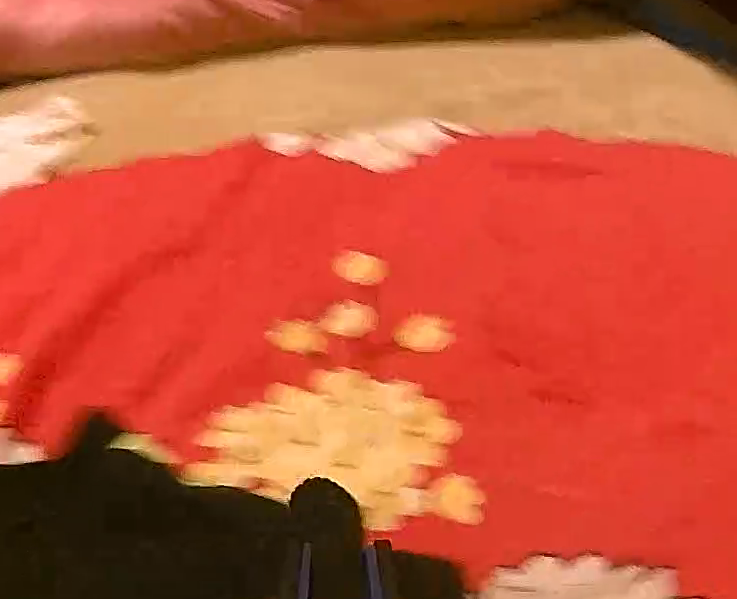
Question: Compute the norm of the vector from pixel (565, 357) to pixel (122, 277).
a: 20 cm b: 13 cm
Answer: a: 20 cm

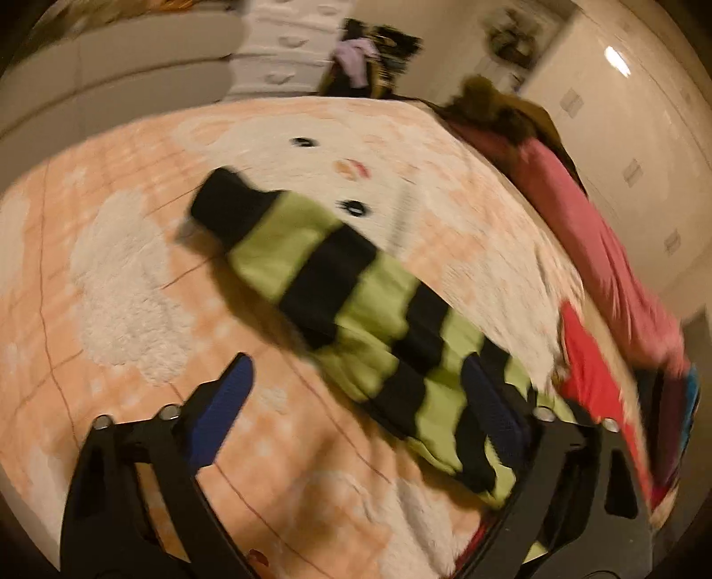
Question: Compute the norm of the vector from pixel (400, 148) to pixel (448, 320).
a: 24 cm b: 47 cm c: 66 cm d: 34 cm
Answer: d: 34 cm

